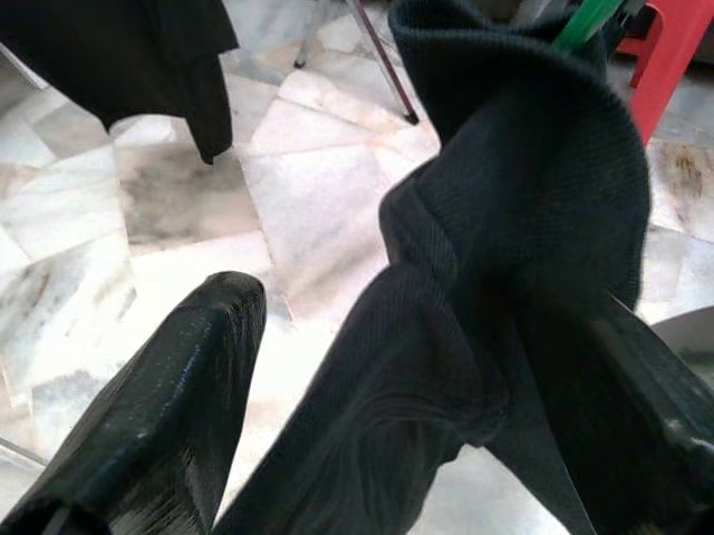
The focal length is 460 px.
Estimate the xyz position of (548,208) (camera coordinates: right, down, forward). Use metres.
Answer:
(0.040, -0.012, 0.097)

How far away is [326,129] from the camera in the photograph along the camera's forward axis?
1.115 m

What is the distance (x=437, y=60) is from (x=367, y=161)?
98.8 centimetres

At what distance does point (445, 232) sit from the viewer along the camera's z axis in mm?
98

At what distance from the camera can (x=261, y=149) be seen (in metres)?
1.100

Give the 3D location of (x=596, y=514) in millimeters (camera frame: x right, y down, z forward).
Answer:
(35, 38, 67)

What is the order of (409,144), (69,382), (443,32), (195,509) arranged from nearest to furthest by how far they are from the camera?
(195,509)
(443,32)
(69,382)
(409,144)

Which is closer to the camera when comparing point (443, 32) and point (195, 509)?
point (195, 509)

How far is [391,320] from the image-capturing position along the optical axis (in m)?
0.093

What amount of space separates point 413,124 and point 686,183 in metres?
0.646

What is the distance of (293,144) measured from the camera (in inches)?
43.30

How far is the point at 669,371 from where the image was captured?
6.1cm

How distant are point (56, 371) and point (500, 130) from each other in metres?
1.032

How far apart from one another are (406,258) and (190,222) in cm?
99.8

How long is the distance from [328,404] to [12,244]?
1.237m

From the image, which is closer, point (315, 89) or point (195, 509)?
point (195, 509)

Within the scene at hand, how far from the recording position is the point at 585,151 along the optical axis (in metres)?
0.088

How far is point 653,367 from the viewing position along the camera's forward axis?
6.1 cm

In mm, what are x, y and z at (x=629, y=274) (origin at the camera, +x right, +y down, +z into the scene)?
(59, 2, 99)

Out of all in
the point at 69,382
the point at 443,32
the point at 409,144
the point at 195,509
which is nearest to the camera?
the point at 195,509

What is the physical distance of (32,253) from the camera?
39.82 inches

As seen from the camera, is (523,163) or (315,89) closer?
(523,163)
